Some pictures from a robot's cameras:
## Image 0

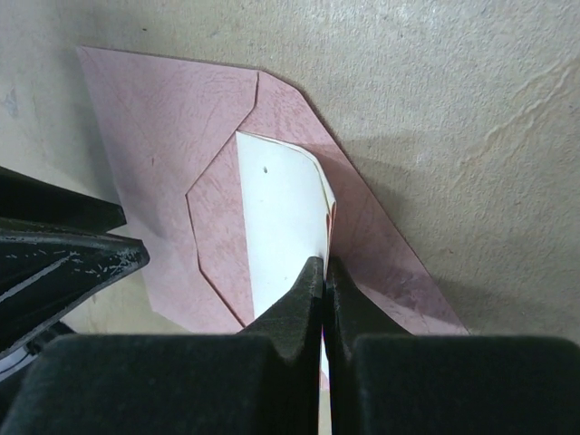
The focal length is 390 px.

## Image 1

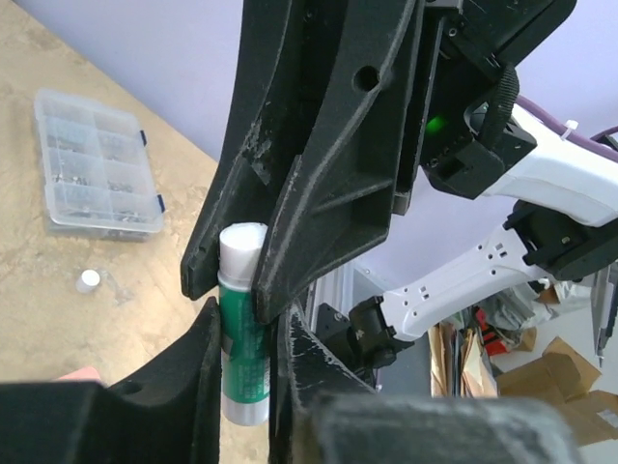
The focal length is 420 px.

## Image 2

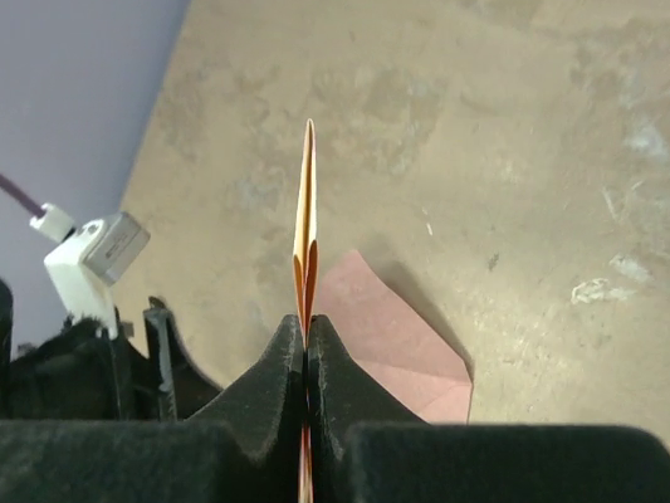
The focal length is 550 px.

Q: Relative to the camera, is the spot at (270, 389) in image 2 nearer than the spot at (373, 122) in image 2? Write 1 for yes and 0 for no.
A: 1
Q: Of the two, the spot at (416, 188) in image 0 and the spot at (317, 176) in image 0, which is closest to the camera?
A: The spot at (416, 188) in image 0.
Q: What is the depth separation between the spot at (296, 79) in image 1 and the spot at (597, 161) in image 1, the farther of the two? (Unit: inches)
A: 8.0 in.
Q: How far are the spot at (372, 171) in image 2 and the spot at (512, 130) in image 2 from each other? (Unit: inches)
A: 4.3 in.
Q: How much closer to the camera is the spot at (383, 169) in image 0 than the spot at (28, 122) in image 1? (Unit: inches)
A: 15.4 in.
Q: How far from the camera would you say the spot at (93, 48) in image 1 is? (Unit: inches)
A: 27.1 in.
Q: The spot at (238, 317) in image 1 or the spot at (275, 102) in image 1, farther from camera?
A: The spot at (275, 102) in image 1.
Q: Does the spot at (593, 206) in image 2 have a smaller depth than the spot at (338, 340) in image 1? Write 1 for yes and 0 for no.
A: 1
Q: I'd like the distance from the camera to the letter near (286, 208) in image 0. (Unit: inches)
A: 6.1 in.
